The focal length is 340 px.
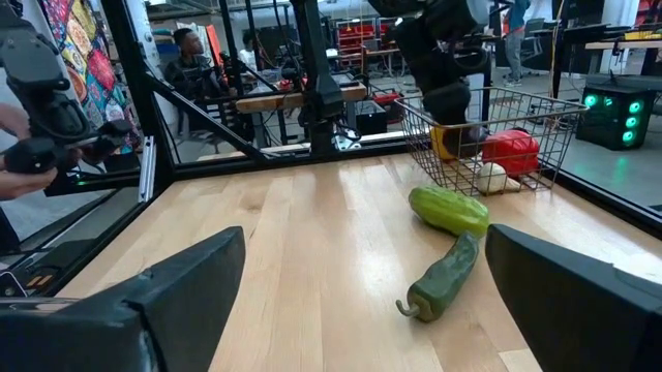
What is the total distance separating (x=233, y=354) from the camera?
292 mm

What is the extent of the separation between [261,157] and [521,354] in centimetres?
66.1

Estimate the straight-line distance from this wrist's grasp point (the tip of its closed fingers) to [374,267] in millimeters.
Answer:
296

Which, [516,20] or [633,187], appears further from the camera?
[516,20]

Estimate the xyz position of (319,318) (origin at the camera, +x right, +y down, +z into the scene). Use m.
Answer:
(-0.012, 0.126, 0.322)

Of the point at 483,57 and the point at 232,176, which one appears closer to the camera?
the point at 483,57

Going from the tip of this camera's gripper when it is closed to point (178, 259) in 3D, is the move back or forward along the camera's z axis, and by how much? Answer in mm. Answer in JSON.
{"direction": "back", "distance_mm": 29}

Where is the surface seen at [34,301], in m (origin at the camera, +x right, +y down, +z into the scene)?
(-0.343, 0.133, 0.385)

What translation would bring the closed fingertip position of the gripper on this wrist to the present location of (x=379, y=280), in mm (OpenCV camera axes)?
(42, 84, 260)

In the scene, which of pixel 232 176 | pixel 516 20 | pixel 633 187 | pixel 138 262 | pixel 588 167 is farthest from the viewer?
pixel 516 20

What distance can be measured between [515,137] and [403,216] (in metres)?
0.242

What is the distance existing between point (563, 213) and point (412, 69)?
0.294 m

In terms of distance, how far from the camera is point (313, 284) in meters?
0.372

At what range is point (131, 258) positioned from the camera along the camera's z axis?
0.485 metres

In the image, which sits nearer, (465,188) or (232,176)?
(465,188)

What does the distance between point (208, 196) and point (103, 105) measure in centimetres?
278.7

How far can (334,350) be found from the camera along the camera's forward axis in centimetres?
28.5

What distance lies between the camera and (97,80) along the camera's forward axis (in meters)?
2.746

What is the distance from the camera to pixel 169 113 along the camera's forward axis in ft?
2.639

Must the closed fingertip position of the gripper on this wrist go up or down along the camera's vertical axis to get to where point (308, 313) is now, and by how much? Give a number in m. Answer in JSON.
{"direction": "down", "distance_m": 0.105}

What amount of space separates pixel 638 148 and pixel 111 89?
176.50 inches

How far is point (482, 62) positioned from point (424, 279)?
1.133 feet

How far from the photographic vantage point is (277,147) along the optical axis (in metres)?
0.865

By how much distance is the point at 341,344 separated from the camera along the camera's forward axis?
29.0 cm

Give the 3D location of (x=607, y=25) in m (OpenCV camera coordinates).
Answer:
(2.193, -1.281, 2.650)

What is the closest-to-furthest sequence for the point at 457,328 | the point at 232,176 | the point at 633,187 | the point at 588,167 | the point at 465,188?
1. the point at 457,328
2. the point at 465,188
3. the point at 232,176
4. the point at 633,187
5. the point at 588,167

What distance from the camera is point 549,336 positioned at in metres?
0.080
